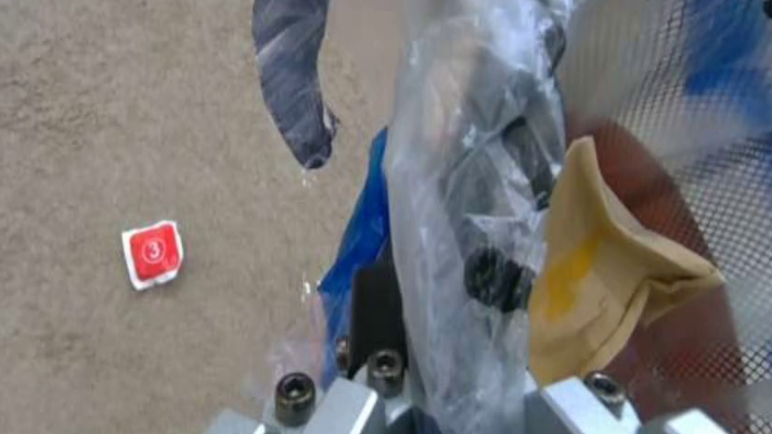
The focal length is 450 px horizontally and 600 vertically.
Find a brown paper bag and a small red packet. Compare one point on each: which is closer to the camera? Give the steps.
Brown paper bag: pixel (607, 274), depth ≈ 18.2 cm
Small red packet: pixel (153, 254), depth ≈ 40.7 cm
Comparison: 18.2 < 40.7
Closer to the camera: brown paper bag
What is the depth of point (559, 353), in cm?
18.6
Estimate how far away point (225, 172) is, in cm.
45.7
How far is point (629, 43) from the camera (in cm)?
16.9
